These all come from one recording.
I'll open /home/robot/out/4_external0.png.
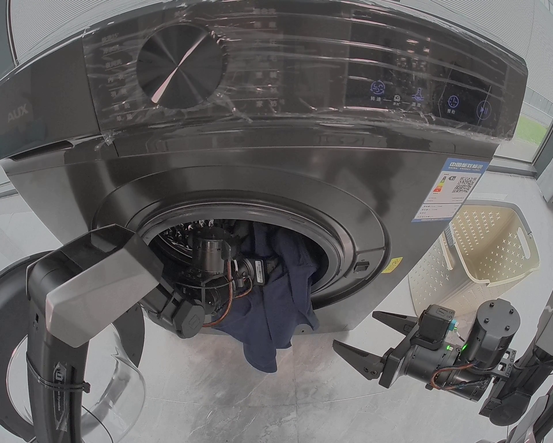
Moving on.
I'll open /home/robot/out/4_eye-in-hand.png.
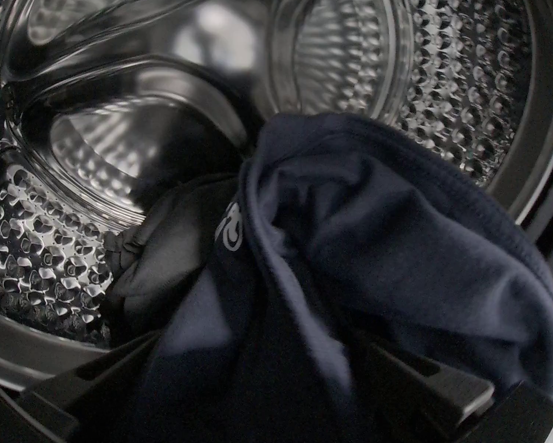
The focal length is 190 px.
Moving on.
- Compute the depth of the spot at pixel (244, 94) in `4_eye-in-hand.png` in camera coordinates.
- ~6.5 inches
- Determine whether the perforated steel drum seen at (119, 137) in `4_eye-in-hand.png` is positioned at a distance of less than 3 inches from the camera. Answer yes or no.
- No
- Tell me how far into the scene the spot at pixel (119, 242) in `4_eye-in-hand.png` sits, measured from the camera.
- ~6.9 inches
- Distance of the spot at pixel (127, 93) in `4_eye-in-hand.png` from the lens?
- ~5.1 inches
